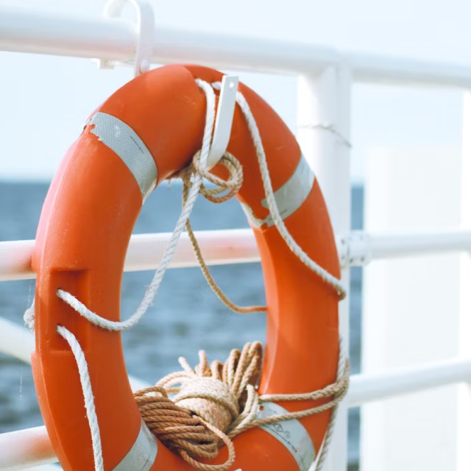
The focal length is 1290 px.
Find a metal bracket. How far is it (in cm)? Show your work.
Position in the image: (223, 119)
Edges: (210, 169), (232, 76)
Size in pixels = sqrt((232 - 210)^2 + (169 - 76)^2) = 96 px
Physical size: about 16.8 cm
Depth = focal length * physical size / size in pixels = 1290 * 16.8 / 96 = 225.8 cm
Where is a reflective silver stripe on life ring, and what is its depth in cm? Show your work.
Position in the image: (127, 148)
Edges: (97, 113), (154, 187)
Size in pixels = sqrt((154 - 97)^2 + (187 - 113)^2) = 93 px
Physical size: about 15.8 cm
Depth = focal length * physical size / size in pixels = 1290 * 15.8 / 93 = 219.2 cm
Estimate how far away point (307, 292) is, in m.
2.444
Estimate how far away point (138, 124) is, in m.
2.200
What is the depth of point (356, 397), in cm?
273.2
